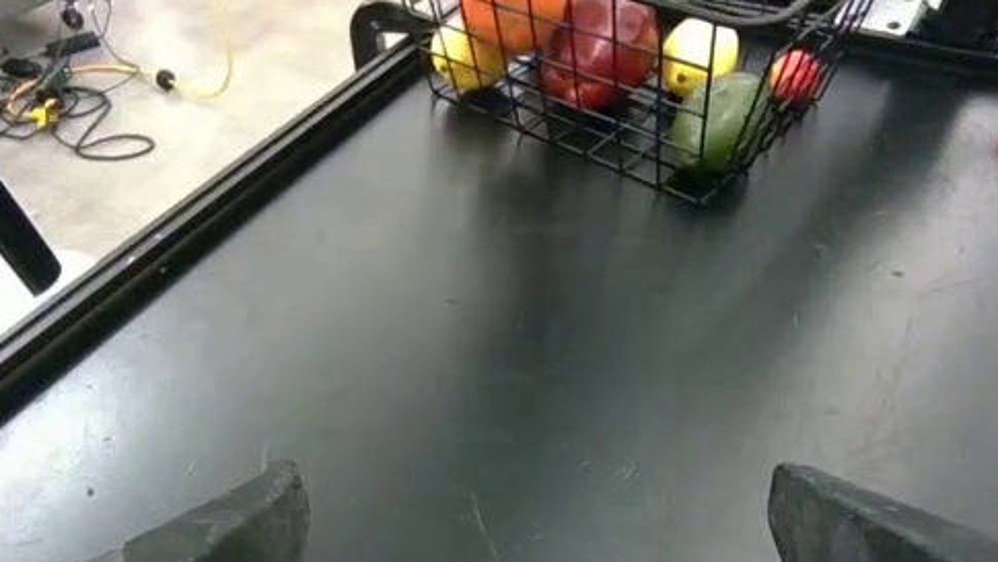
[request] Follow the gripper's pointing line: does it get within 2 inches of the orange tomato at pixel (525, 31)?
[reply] No.
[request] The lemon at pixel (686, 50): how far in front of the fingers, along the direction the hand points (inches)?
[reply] 15.9 inches.
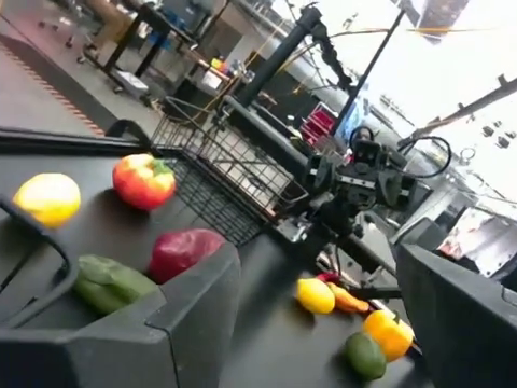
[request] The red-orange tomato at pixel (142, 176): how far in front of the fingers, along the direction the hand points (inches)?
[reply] 13.3 inches.
